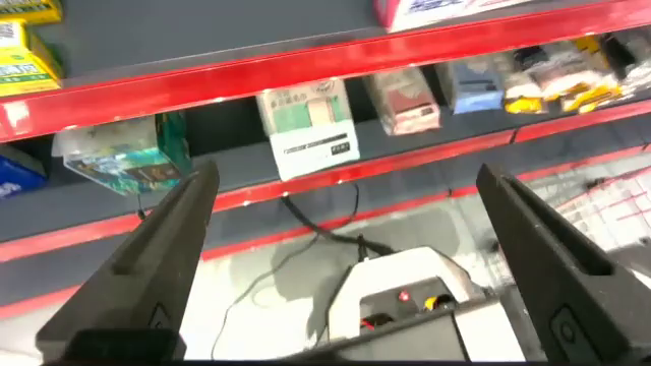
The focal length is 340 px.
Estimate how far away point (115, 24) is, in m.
0.303
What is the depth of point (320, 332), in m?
1.078
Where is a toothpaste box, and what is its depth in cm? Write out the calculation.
Location: (469, 75)
Edges: (442, 91), (500, 80)
Size in the image = sqrt((500 - 442)^2 + (91 - 80)^2) = 59 px
Physical size ≈ 14.8 cm
Depth = focal length * physical size / size in the image = 340 * 14.8 / 59 = 85.3 cm
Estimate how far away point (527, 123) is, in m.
0.832
